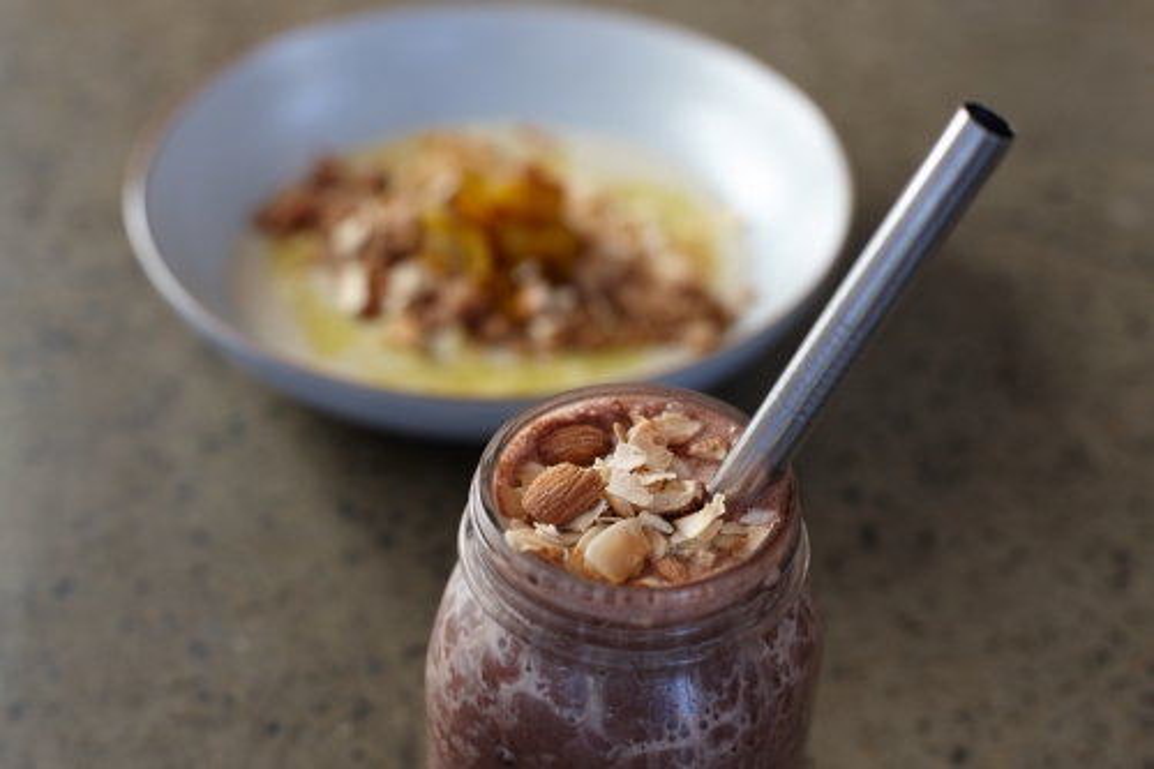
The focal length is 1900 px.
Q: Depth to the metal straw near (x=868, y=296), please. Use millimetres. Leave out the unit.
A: 383
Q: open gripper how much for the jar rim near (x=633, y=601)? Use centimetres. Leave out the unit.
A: 6.8
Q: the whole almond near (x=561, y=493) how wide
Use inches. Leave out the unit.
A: 0.5
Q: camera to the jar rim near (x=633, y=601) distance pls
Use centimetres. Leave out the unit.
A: 38.0
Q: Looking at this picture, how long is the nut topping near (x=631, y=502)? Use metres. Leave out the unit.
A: 0.060
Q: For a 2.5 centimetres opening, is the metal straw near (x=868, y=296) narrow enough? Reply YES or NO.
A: YES
